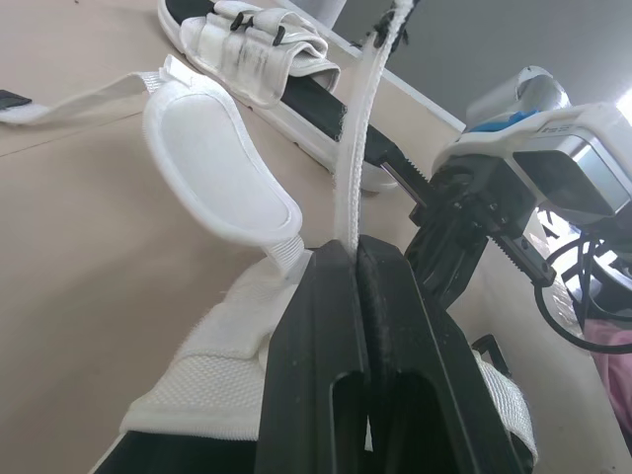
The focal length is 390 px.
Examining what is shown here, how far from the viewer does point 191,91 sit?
167mm

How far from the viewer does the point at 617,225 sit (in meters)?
0.193

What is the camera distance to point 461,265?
0.203m

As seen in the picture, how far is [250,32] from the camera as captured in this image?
0.309 metres

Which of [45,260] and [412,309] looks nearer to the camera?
[412,309]

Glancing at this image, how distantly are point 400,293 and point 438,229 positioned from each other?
14.8 cm

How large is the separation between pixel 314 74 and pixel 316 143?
8.6 centimetres

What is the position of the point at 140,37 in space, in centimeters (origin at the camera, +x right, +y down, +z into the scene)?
(-15.6, -17.3, 33.7)

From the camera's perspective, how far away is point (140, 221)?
0.191 m

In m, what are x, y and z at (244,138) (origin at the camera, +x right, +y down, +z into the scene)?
(-0.035, -0.045, 0.182)

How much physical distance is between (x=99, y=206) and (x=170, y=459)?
144 mm

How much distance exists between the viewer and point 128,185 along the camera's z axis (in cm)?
20.4

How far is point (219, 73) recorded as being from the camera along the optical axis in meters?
0.330

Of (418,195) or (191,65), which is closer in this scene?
(418,195)

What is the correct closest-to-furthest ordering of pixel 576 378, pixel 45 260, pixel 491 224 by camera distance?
pixel 45 260
pixel 491 224
pixel 576 378

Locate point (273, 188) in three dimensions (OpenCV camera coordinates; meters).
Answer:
(-0.020, -0.021, 0.174)

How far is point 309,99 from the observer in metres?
0.331

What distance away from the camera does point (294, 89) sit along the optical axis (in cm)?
32.8

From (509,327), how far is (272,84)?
10.59 inches

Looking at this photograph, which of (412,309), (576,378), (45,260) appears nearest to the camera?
(412,309)

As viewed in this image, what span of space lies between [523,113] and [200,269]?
20.1 centimetres

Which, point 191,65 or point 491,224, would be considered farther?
point 191,65

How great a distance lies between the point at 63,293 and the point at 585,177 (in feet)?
0.716
